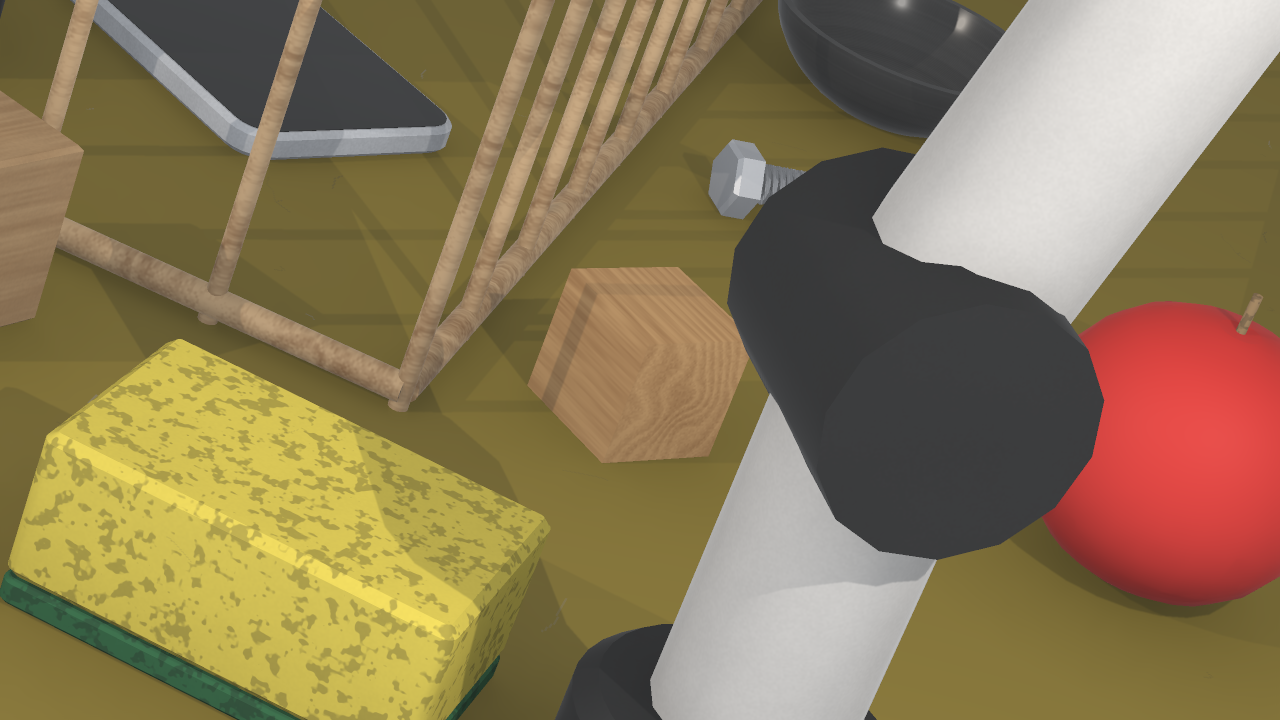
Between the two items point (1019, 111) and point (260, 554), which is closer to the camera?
point (1019, 111)

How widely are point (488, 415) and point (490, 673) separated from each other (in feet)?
0.376

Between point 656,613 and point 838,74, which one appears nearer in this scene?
point 656,613

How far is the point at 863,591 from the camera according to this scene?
22.85 inches

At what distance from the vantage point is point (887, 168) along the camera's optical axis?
0.583 m

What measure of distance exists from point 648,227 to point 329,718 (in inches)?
11.69

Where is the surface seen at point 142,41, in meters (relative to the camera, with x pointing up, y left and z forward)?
(0.084, 0.132, 0.859)

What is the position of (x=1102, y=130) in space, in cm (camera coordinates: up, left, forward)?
(3.8, -7.7, 54.3)

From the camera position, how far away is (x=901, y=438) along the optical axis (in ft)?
1.816

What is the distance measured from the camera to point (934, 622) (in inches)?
29.41

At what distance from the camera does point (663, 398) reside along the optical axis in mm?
758

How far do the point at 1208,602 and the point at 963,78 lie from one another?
0.305 meters

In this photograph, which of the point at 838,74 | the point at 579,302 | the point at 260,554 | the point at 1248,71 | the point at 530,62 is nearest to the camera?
the point at 1248,71

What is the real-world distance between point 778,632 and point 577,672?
49 mm

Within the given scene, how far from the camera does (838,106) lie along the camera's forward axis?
1.009m

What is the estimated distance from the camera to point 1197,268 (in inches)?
39.27

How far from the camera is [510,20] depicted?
981mm
